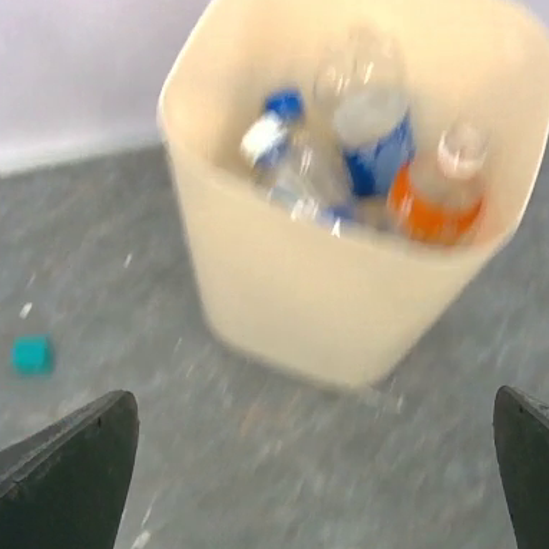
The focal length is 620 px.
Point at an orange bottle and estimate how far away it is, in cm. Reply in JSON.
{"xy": [435, 199], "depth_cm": 41.6}
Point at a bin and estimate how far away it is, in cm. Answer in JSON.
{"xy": [321, 303], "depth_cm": 39.0}
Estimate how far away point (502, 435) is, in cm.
14.2
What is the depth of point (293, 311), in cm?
41.7
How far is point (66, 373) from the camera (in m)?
0.523
